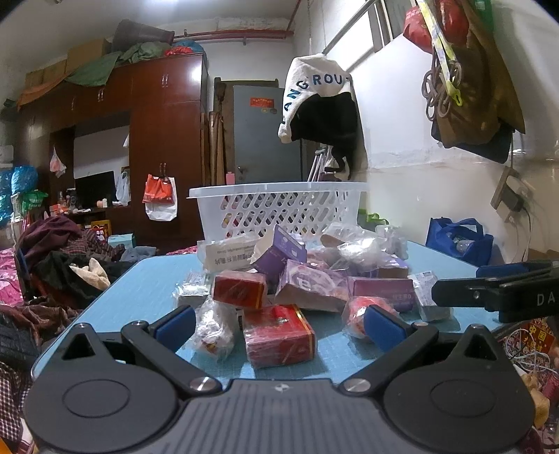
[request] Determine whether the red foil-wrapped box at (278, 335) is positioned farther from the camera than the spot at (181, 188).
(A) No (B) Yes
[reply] A
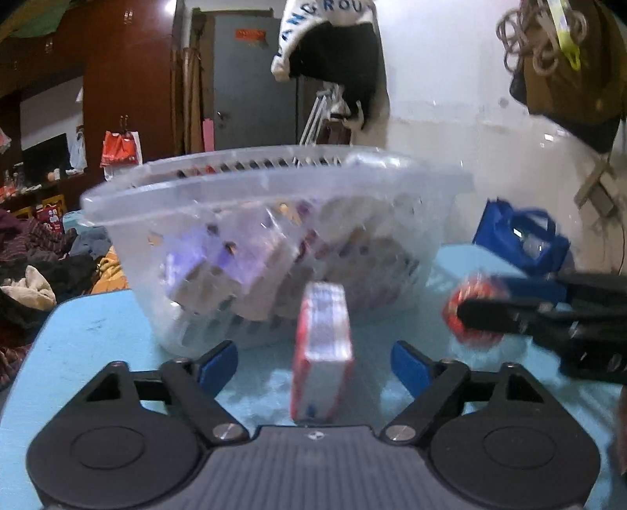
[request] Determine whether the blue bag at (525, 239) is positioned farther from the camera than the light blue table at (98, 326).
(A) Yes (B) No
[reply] A
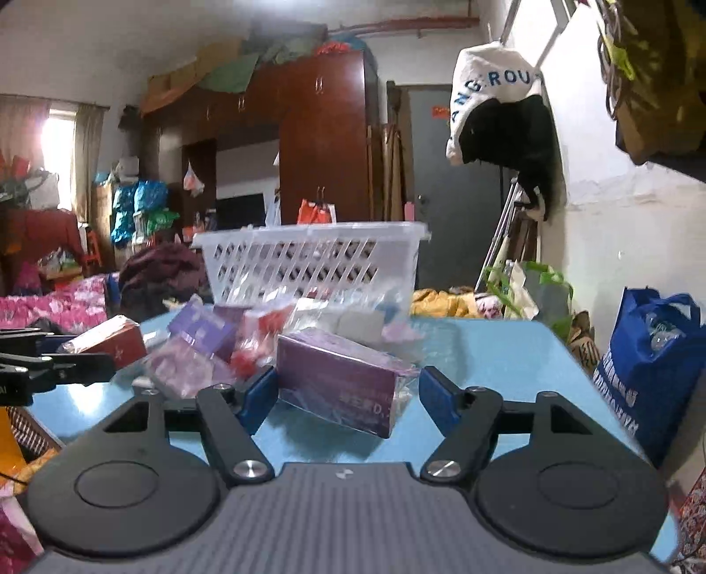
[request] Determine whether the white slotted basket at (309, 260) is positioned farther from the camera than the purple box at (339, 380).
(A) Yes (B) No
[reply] A
